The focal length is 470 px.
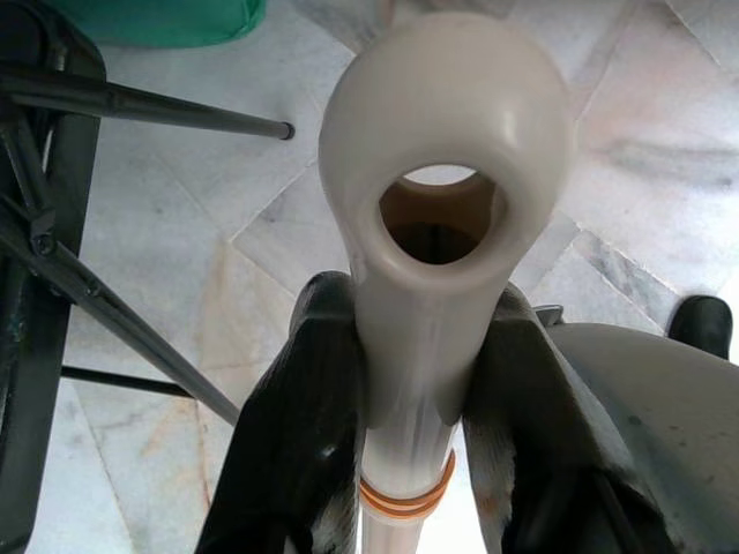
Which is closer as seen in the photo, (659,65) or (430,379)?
(430,379)

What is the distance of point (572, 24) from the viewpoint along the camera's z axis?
2.077ft

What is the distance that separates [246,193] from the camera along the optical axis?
0.680m

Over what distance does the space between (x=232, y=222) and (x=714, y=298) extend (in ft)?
2.173

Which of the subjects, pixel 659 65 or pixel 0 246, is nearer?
pixel 0 246

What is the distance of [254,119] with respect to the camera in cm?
54.5

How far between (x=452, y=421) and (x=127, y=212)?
72.8cm

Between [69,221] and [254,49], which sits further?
[254,49]

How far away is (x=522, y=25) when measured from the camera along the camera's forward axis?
64.0 centimetres

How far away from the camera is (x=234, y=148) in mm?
679

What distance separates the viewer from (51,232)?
0.277 meters

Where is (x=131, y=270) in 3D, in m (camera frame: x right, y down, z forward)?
(-0.363, -0.007, 0.702)

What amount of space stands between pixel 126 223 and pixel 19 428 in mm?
468

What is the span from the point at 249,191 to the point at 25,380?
43.4 centimetres

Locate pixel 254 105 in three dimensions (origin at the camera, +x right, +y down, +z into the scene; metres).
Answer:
(-0.171, -0.244, 0.674)

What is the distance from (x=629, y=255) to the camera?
62.4cm

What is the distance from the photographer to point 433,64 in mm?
69
